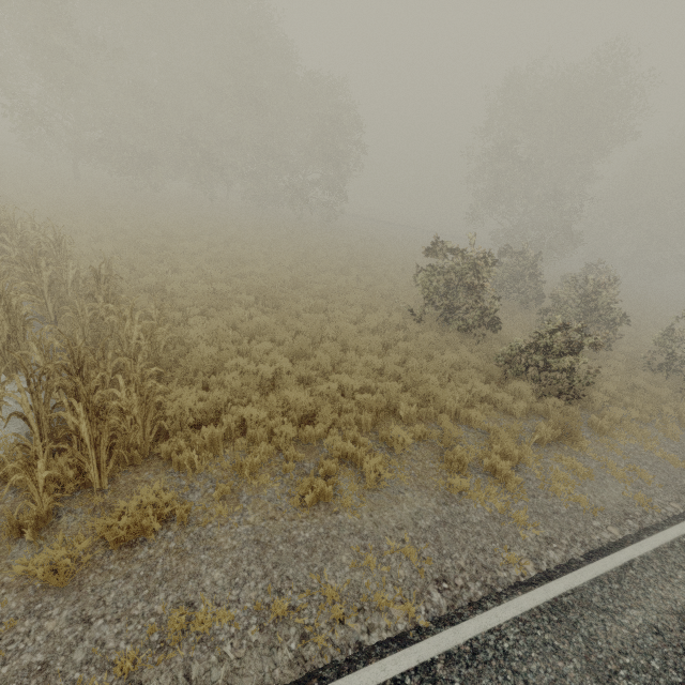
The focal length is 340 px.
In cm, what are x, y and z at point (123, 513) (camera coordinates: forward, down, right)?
(466, 232, -298)

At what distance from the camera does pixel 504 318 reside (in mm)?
18453

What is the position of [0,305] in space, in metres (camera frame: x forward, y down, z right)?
(6.29, -0.68, -6.28)

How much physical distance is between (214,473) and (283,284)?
10.5 m

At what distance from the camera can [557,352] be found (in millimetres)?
9875

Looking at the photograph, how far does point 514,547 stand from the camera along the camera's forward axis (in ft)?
18.0

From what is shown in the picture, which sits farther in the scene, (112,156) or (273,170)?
(273,170)

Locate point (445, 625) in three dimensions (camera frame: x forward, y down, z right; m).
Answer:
(4.15, 3.43, 1.25)

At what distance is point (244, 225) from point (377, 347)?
59.5 feet

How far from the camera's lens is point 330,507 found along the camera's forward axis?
5434 mm

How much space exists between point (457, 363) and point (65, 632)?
10.7 m

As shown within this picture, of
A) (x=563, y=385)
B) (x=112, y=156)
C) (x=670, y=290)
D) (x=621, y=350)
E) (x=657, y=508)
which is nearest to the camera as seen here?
(x=657, y=508)

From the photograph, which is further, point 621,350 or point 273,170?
point 273,170

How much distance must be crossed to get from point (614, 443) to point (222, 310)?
1182 centimetres

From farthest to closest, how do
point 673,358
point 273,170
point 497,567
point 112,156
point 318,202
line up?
point 318,202 → point 273,170 → point 112,156 → point 673,358 → point 497,567

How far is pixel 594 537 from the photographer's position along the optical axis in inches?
237

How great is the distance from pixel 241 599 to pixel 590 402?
11142 millimetres

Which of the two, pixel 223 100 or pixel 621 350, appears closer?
pixel 621 350

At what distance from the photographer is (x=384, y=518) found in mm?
5473

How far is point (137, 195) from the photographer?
25.7m

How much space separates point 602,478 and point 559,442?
1130 mm
